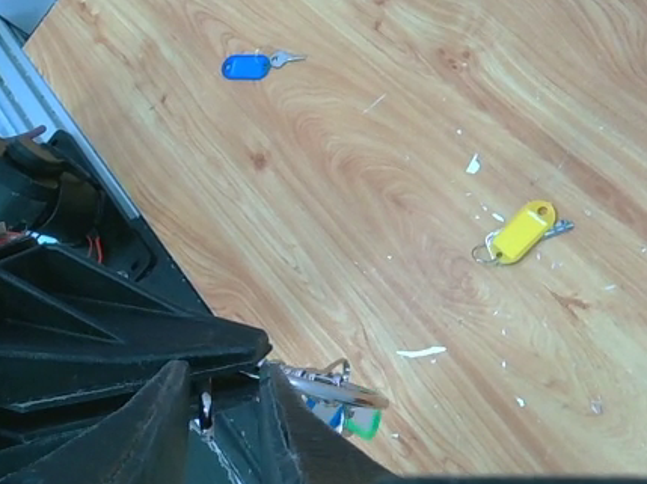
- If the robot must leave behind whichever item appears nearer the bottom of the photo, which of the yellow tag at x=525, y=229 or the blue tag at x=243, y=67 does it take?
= the blue tag
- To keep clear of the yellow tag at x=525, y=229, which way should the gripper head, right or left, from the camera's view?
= left
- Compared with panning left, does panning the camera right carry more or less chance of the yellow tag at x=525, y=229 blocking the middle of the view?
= more
